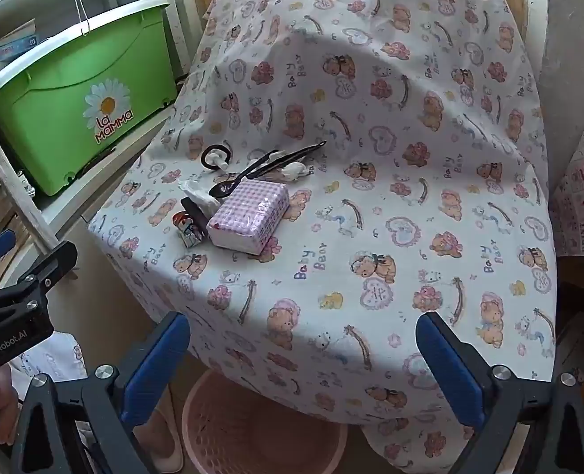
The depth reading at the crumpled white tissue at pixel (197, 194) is 24.6cm.
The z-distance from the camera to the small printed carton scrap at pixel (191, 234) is 25.2cm.
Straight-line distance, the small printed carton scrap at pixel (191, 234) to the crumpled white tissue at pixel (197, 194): 3.9cm.
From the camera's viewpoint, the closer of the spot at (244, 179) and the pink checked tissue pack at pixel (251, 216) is the pink checked tissue pack at pixel (251, 216).
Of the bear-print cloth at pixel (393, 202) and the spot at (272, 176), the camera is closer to the bear-print cloth at pixel (393, 202).
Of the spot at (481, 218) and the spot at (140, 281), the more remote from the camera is the spot at (140, 281).
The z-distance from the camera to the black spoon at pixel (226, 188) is 28.1cm.
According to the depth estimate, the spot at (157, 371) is 7.6cm from the camera.
